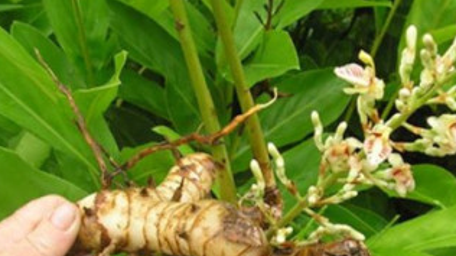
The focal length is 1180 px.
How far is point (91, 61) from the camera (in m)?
0.806
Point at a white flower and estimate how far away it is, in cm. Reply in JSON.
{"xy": [448, 136], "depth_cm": 57.4}
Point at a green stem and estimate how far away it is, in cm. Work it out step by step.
Position in the image: (303, 203)
Opposite edges: (267, 236), (336, 172)
Apparent size = sqrt((336 - 267)^2 + (236 - 172)^2) = 94 px
Physical size: about 5.1 cm
Distance from the camera = focal length * physical size / apparent size = 1180 * 5.1 / 94 = 64.0 cm
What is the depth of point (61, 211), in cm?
67.8
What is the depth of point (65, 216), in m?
0.678
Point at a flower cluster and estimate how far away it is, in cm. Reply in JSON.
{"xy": [411, 96], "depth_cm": 58.2}
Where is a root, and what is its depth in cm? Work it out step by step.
Position in the image: (194, 138)
Opposite edges: (113, 174), (274, 100)
Apparent size = sqrt((274 - 113)^2 + (174 - 100)^2) = 177 px
Physical size: about 10.9 cm
Distance from the camera = focal length * physical size / apparent size = 1180 * 10.9 / 177 = 72.7 cm
